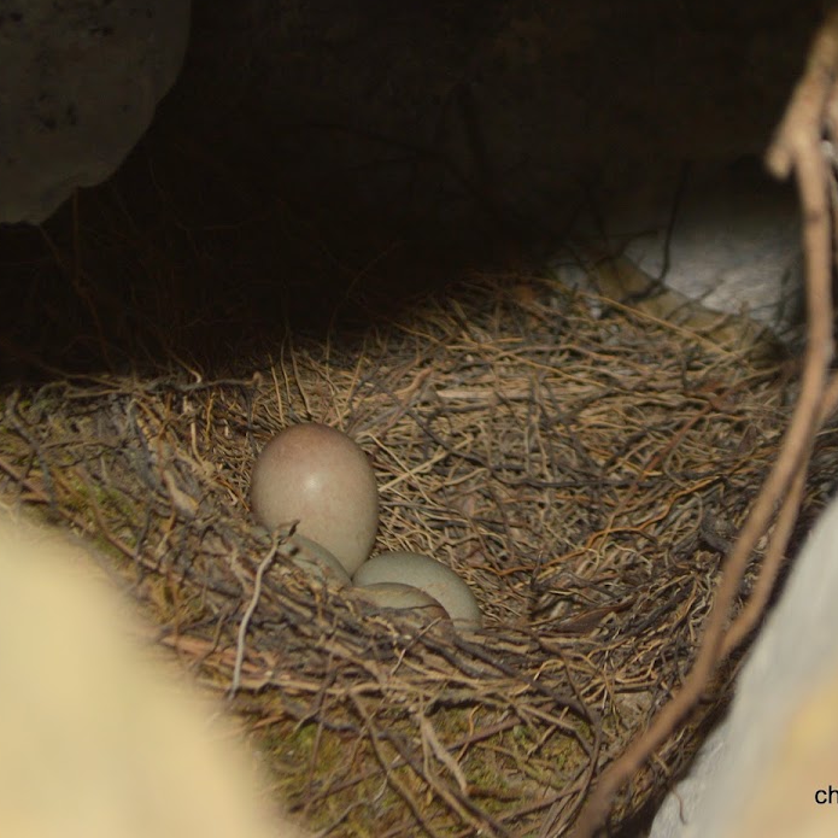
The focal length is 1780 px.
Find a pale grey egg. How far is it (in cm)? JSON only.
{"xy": [423, 582], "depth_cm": 35.8}
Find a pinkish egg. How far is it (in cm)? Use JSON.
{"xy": [317, 491], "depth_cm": 36.0}
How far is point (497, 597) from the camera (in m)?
0.378
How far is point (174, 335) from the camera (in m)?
0.388
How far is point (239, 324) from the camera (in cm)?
40.6
